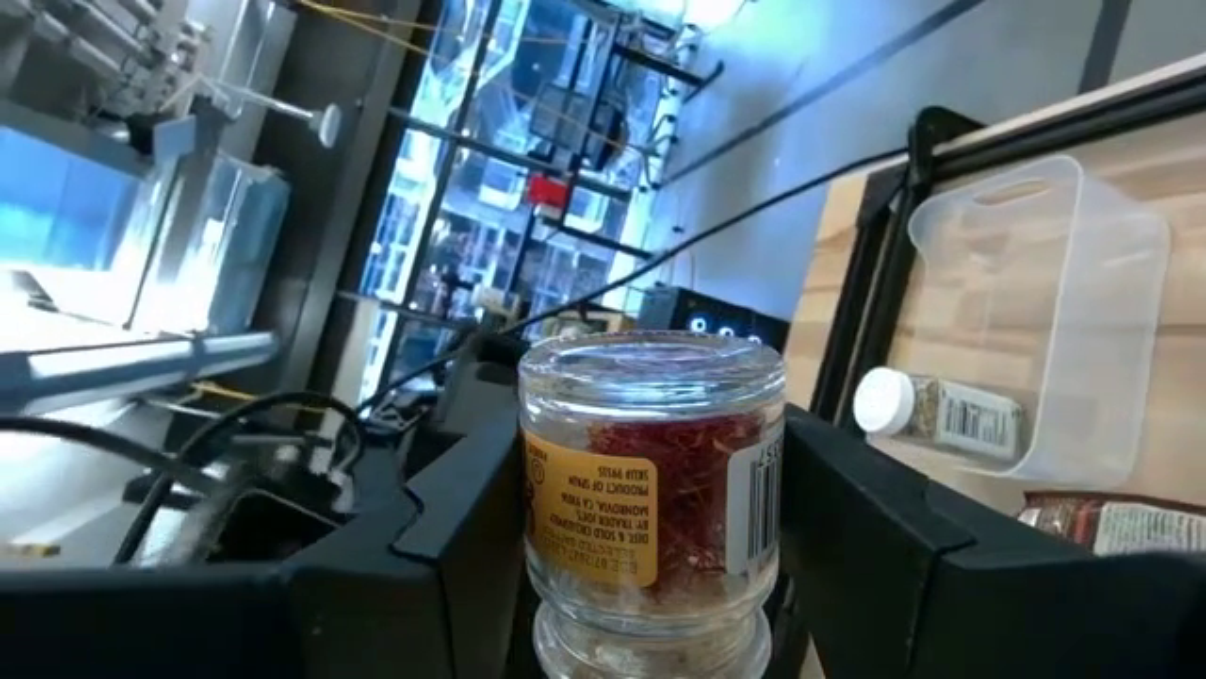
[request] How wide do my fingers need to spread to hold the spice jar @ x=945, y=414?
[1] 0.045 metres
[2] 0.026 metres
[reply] 1
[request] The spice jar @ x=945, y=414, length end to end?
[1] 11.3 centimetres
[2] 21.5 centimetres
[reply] 1
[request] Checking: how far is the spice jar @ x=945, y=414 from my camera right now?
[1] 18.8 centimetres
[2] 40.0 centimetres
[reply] 2
